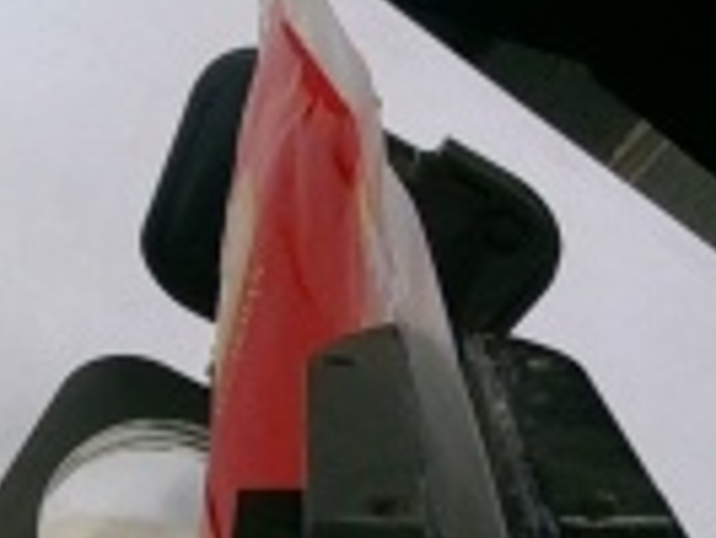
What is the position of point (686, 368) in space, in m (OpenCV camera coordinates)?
(0.121, 0.037, 0.432)

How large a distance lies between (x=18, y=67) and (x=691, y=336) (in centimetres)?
26.1

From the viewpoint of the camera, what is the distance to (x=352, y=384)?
10.2 centimetres

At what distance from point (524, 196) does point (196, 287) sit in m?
0.07

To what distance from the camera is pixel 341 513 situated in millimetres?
81

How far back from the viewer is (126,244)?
0.37 meters

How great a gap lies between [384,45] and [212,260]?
26.2 cm

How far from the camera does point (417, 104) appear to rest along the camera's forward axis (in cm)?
46.5

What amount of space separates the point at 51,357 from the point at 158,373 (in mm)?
99

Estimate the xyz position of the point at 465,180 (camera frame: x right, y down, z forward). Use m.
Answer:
(0.018, -0.015, 0.205)

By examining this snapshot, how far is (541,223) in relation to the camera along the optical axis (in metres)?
0.20

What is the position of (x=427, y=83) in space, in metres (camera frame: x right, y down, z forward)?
(0.027, -0.072, 0.475)

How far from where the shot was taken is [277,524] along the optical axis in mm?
93

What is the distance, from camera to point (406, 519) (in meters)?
0.08

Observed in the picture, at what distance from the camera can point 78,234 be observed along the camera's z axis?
0.37 metres

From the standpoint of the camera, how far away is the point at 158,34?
17.11 inches

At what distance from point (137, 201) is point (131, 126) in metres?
0.03
